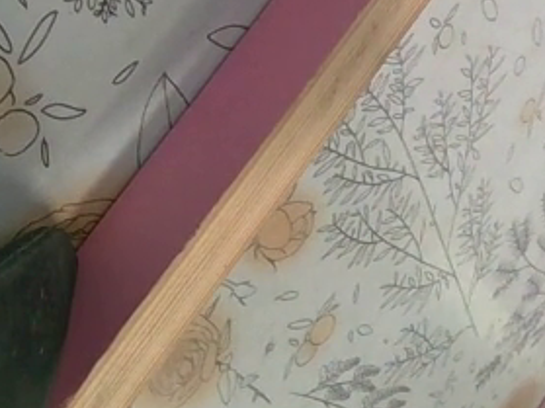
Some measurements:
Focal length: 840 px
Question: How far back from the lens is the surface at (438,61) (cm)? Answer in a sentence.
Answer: The depth of the surface at (438,61) is 21.4 cm.

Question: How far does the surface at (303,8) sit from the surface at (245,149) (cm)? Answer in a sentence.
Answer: Going straight from the surface at (245,149) to the surface at (303,8) covers 3.1 cm.

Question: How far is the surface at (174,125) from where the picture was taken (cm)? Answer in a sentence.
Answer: The surface at (174,125) sits 16.1 cm from the camera.

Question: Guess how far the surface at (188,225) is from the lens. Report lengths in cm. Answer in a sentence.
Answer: The surface at (188,225) appears at a camera distance of 15.1 cm.

